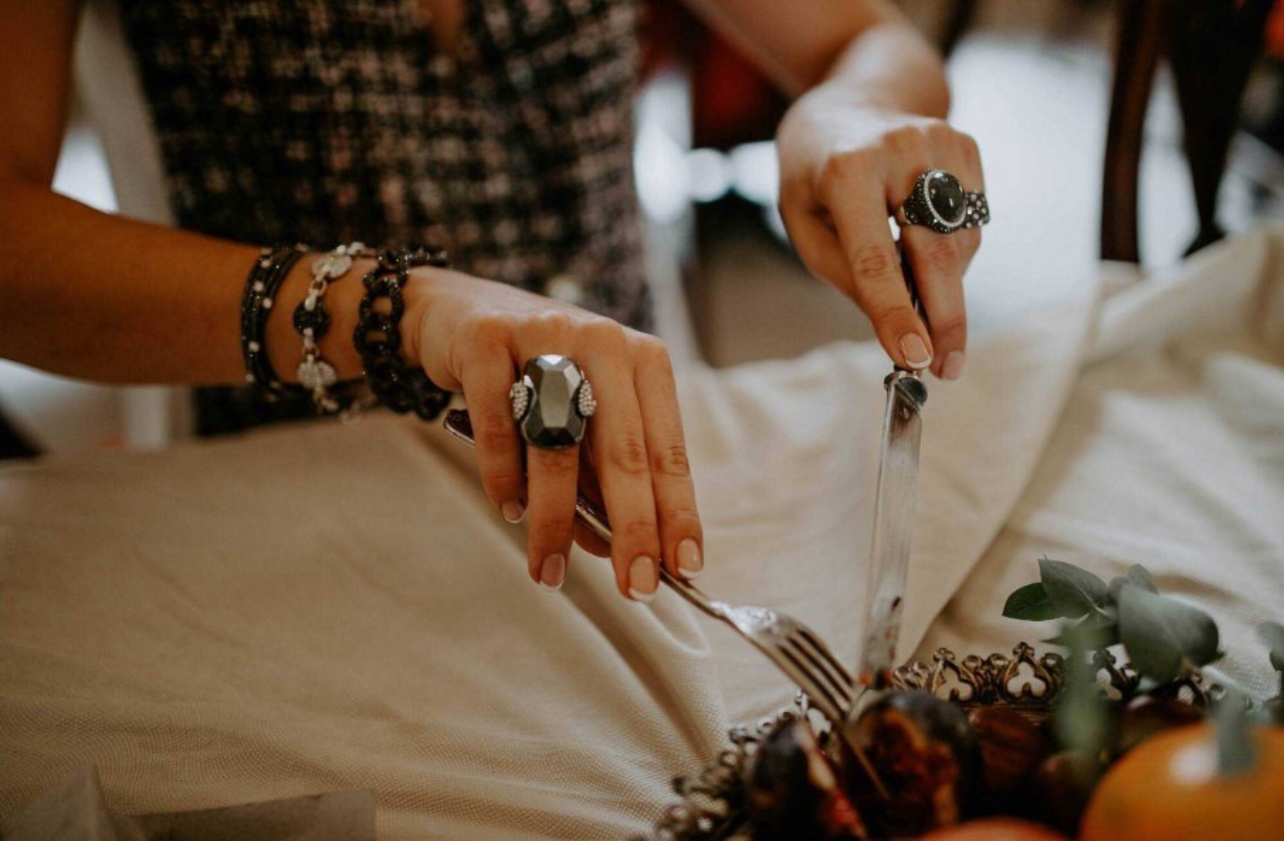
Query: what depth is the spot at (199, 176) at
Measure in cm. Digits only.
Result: 66.3
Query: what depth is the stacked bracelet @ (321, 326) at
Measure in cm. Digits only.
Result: 47.4
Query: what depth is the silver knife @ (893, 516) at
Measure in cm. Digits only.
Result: 41.7
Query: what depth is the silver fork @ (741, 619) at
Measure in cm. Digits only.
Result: 36.1
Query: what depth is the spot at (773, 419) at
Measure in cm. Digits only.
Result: 57.1
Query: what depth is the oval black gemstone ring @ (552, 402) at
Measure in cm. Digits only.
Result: 38.2
